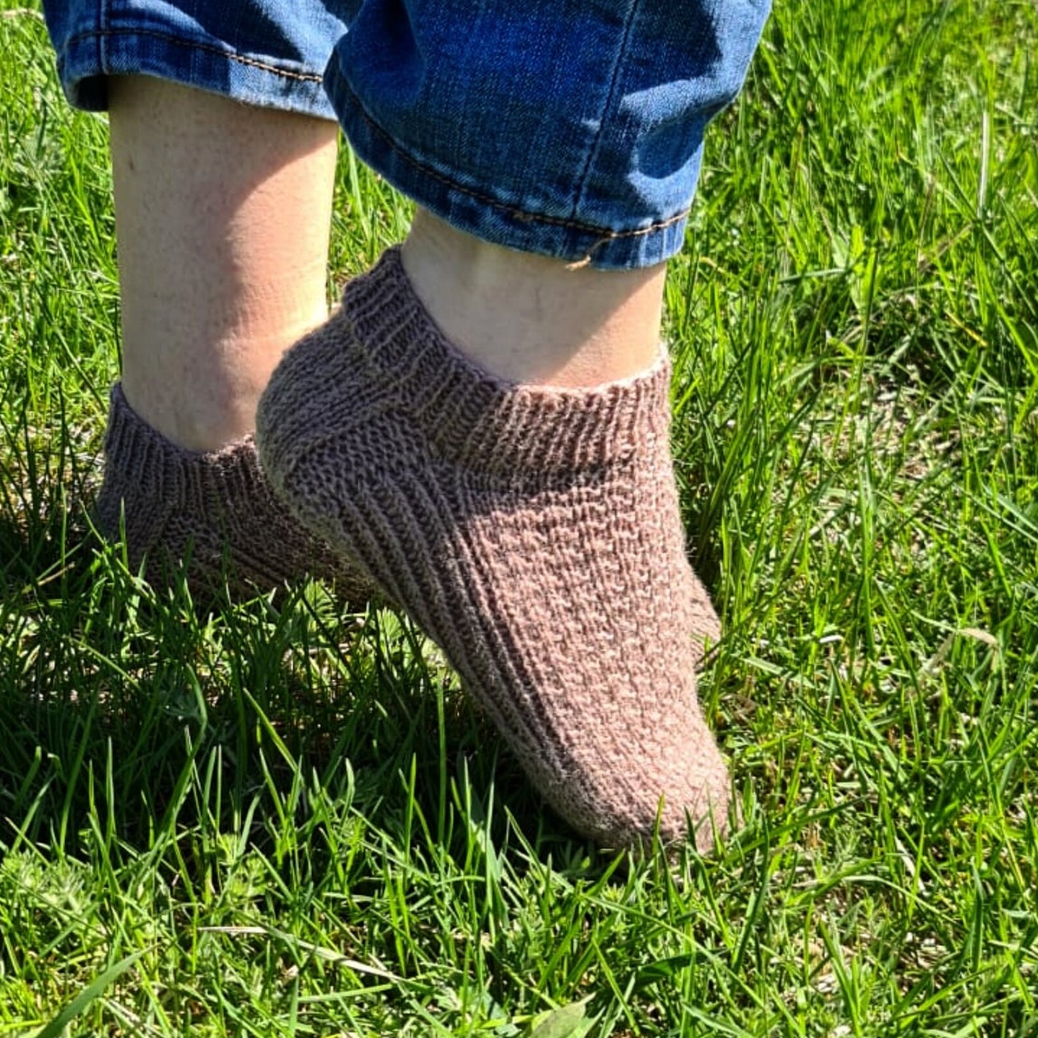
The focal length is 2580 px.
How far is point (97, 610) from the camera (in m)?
0.902
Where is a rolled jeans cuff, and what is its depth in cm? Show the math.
Location: (496, 203)
Opposite edges: (335, 115), (663, 261)
Span in pixels = √((663 - 335)² + (261 - 115)²) = 359 px
Real span ≈ 10.5 cm
Depth = focal length × real span / span in pixels = 2580 × 10.5 / 359 = 75.5 cm
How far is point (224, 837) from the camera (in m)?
0.818
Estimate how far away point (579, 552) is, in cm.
82.2
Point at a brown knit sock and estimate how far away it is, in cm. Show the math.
Location: (513, 547)
Opposite edges: (335, 317), (720, 822)
Span in pixels = √((720 - 335)² + (822 - 317)²) = 635 px
Real span ≈ 20.2 cm
Depth = focal length × real span / span in pixels = 2580 × 20.2 / 635 = 82.1 cm
